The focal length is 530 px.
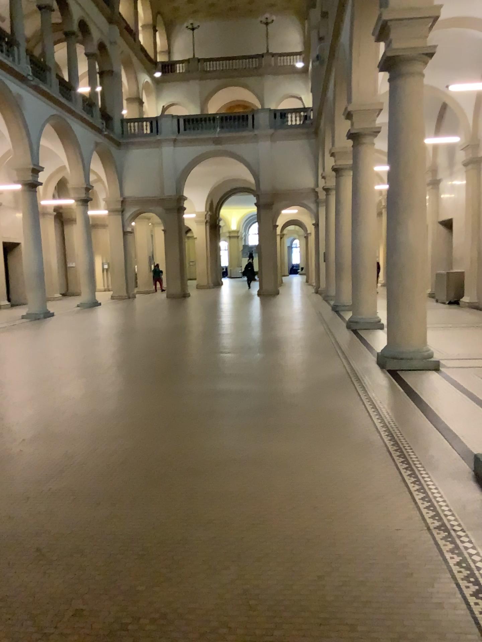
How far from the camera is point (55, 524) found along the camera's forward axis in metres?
3.20

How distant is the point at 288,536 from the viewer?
2980 millimetres

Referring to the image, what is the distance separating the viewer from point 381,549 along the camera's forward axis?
281 cm

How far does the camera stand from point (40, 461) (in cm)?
415

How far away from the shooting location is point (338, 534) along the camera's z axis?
298 centimetres

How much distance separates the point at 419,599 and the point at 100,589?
1479mm

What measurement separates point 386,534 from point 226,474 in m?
1.29

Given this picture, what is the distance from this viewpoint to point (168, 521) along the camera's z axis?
3191 millimetres

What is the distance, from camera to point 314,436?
4.56 meters

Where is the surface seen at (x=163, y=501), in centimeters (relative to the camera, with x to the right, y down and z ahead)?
(-50, 122, 345)

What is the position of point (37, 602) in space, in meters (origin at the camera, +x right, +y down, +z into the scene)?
(-0.93, 1.33, 2.45)

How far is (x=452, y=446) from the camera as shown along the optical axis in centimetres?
415

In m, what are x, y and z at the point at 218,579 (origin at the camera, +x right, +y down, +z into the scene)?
(-0.11, 1.30, 2.60)

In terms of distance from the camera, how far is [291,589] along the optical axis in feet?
8.20
